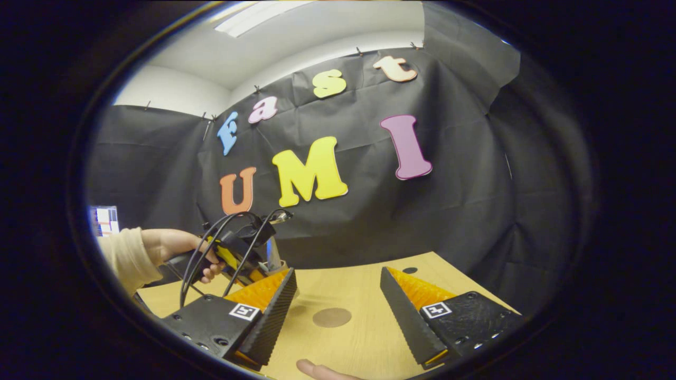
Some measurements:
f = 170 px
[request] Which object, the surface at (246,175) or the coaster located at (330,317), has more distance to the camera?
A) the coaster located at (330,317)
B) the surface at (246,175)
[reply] B) the surface at (246,175)
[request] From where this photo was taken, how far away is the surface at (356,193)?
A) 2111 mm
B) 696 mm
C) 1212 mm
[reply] B) 696 mm
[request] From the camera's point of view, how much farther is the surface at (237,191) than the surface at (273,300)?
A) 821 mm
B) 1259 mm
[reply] A) 821 mm
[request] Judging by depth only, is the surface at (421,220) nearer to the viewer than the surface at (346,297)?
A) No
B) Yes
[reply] A) No
